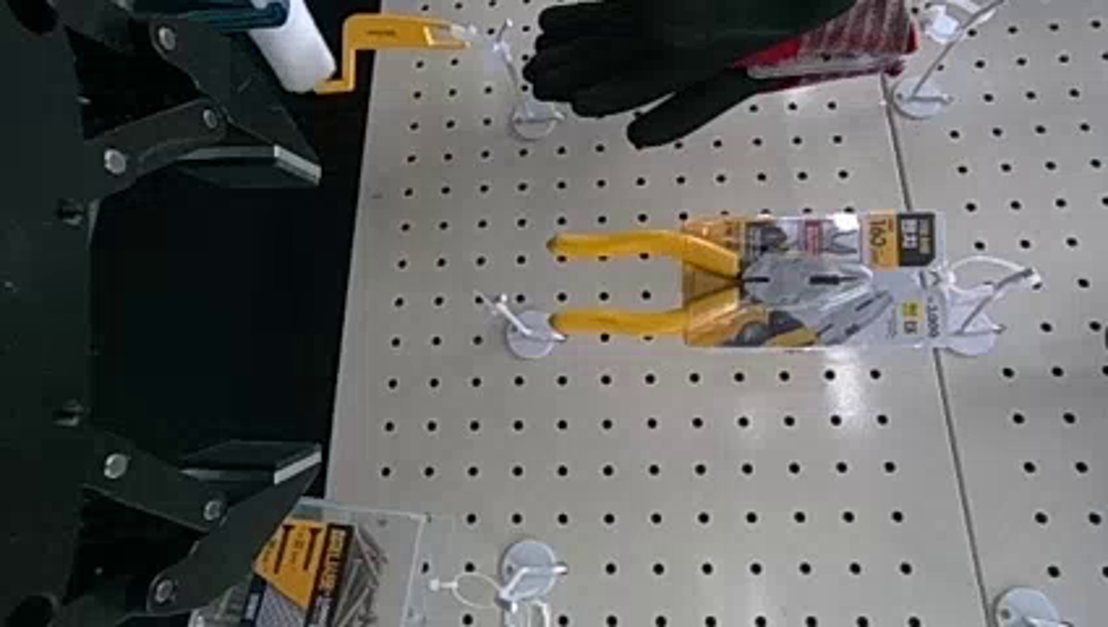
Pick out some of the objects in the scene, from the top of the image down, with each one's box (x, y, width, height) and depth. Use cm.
1. black work glove: [523, 0, 332, 146]; 33.5 cm
2. white cylinder: [251, 0, 83, 94]; 38.8 cm
3. white pegboard hook: [894, 0, 115, 120]; 41.5 cm
4. yellow handled tool: [316, 13, 152, 81]; 38.3 cm
5. white pegboard hook: [491, 18, 73, 123]; 43.6 cm
6. yellow-handled pliers: [549, 230, 269, 115]; 28.8 cm
7. white pegboard hook: [938, 256, 105, 99]; 36.4 cm
8. white pegboard hook: [476, 290, 91, 71]; 38.7 cm
9. clear pack of screws: [191, 499, 240, 128]; 27.5 cm
10. white pegboard hook: [429, 538, 141, 89]; 34.3 cm

